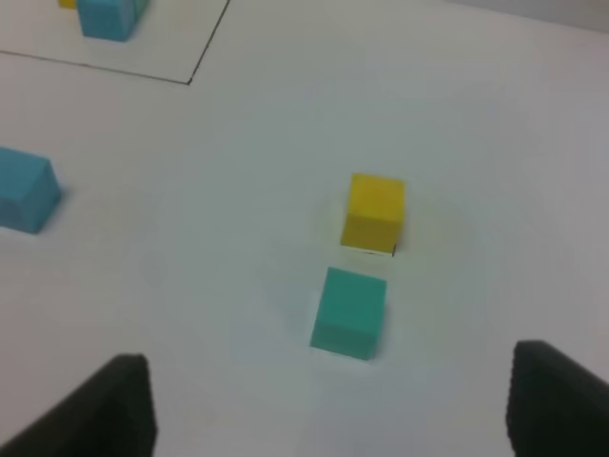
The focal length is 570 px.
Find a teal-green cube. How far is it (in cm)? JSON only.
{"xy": [349, 311], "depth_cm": 35.7}
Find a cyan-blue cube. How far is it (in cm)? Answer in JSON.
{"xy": [24, 189], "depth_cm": 38.6}
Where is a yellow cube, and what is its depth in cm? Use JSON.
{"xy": [374, 210], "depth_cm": 40.8}
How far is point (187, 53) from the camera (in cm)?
55.9
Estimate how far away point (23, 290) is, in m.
0.386
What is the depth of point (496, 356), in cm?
38.8
